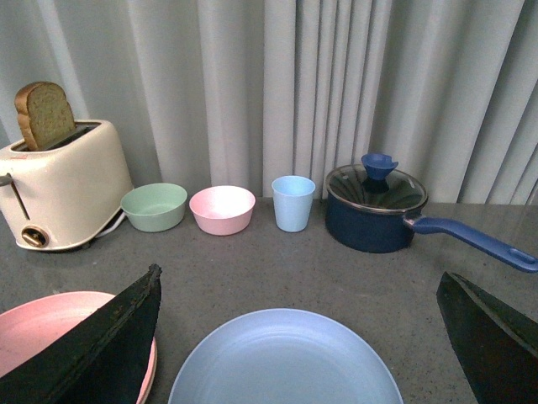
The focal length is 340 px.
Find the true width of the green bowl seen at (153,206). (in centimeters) 10.9
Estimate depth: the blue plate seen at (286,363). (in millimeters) 374
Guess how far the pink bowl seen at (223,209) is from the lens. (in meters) 0.643
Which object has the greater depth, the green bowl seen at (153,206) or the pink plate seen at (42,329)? green bowl
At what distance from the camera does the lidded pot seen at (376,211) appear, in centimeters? 50.1
